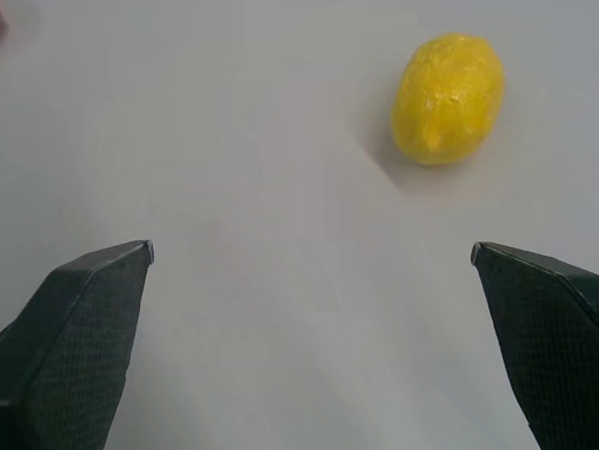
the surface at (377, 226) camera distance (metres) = 0.243
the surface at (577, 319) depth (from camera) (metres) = 0.070
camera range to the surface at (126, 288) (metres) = 0.087
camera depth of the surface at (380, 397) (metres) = 0.199
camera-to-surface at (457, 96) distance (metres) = 0.222
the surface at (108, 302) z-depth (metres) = 0.078
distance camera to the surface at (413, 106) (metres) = 0.226
